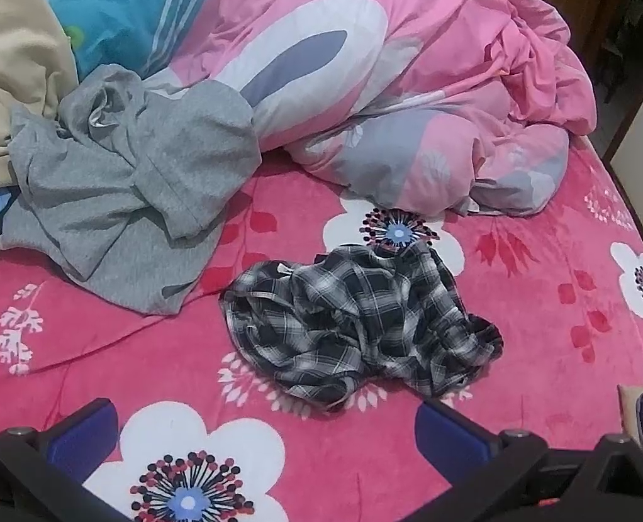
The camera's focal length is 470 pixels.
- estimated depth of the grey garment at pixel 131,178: 26.2 inches.
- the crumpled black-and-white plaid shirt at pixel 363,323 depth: 23.1 inches.
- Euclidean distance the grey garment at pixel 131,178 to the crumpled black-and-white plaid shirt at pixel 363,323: 15.9 inches.
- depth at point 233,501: 19.2 inches.
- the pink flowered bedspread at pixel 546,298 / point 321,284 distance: 17.3 inches.
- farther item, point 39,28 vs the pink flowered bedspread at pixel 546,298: The pink flowered bedspread at pixel 546,298.
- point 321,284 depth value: 23.3 inches.
